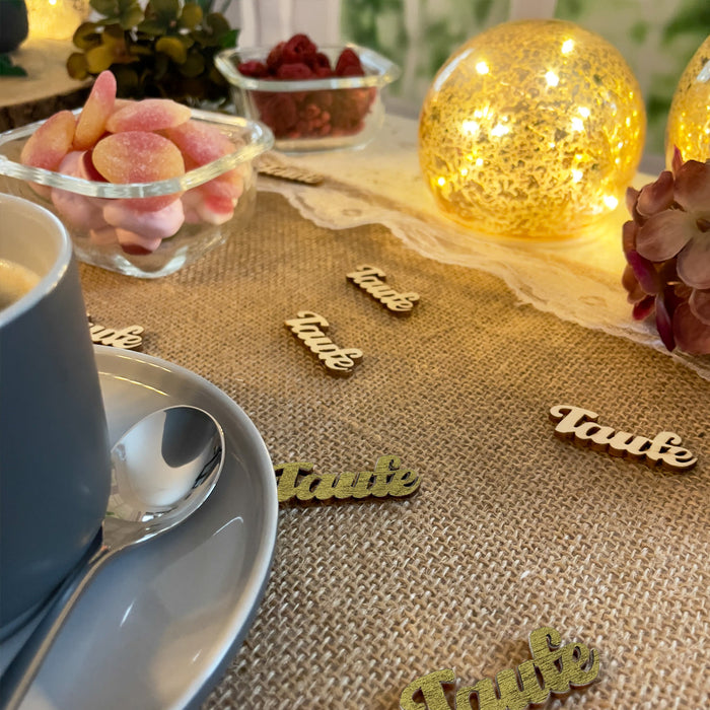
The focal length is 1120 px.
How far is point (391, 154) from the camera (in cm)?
60.4
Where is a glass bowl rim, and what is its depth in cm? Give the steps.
Pixel: (291, 85)
Edges: (216, 65), (401, 71)
Apparent size = √((401 − 216)² + (71 − 65)²) = 185 px
Actual size ≈ 9.6 cm
Distance from the camera = focal length × actual size / apparent size = 1120 × 9.6 / 185 = 58.1 cm
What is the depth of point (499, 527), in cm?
36.2
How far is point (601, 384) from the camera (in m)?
0.415
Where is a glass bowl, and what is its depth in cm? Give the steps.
Pixel: (312, 100)
Edges: (233, 92), (383, 107)
Apparent size = √((383 − 233)² + (107 − 92)²) = 151 px
Actual size ≈ 7.9 cm
Distance from the camera = focal length × actual size / apparent size = 1120 × 7.9 / 151 = 58.6 cm
